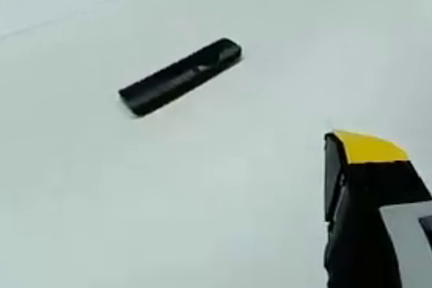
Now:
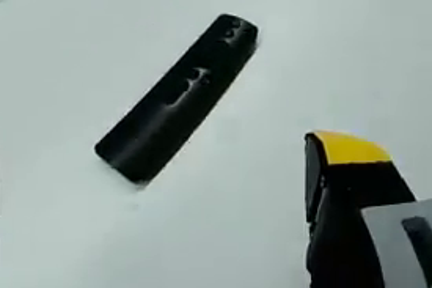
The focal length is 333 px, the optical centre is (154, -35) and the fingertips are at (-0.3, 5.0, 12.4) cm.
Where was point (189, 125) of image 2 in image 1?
[180, 92]
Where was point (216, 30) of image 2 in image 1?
[216, 46]
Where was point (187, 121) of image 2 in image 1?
[180, 89]
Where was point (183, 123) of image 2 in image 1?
[177, 89]
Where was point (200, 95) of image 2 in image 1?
[193, 77]
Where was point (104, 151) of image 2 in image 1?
[125, 94]
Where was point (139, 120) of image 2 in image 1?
[151, 82]
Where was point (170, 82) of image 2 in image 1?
[177, 67]
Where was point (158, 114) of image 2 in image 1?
[164, 81]
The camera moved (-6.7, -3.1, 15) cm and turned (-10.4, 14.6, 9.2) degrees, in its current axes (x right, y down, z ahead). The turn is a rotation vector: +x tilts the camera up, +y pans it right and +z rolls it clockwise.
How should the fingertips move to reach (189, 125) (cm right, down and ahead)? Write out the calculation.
In image 1: (180, 92)
Lens distortion: significant, but it mostly cancels in the depth
Without the rotation = (180, 92) rotated by (10.4, -14.6, -9.2) degrees = (110, 28)
Shift in y = 28 - 125 = -97 px
Pixels from centre = 28 - (-35) = 63 px
Depth = (focal length · move down - pixels from centre · move ahead) / shift = (333 · (-3.1) - 63 · 15) / (-97) = (-1032.3 - 945) / (-97) = -1977.3 / (-97) = 20.4 cm
Right of the camera ≈ 2.3 cm
Down from the camera ≈ 10.6 cm
Offset = (right, down, depth) - fingertips = (2.3, 10.6, 20.4) - (-0.3, 5.0, 12.4) = (2.6, 5.6, 8.0) cm
Between the fingers? no
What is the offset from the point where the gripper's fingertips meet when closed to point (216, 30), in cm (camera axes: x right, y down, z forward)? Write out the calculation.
In image 1: (216, 46)
Lens distortion: small
Without the rotation = (216, 46) rotated by (10.4, -14.6, -9.2) degrees = (137, -21)
Shift in x = 137 - 216 = -79 px
Pixels from centre = 137 - 154 = -17 px
Depth = (focal length · move right - pixels from centre · move ahead) / shift = (333 · (-6.7) - (-17) · 15) / (-79) = (-2231.1 - (-255)) / (-79) = -1976.1 / (-79) = 25.0 cm
Right of the camera = (x - centre x) · depth / focal length = (216 - 154) · 25.0 / 333 = 4.7 cm
Down from the camera = (y - centre y) · depth / focal length = (30 - (-35)) · 25.0 / 333 = 4.9 cm
Offset = (right, down, depth) - fingertips = (4.7, 4.9, 25.0) - (-0.3, 5.0, 12.4) = (5.0, -0.1, 12.6) cm
Between the fingers? no
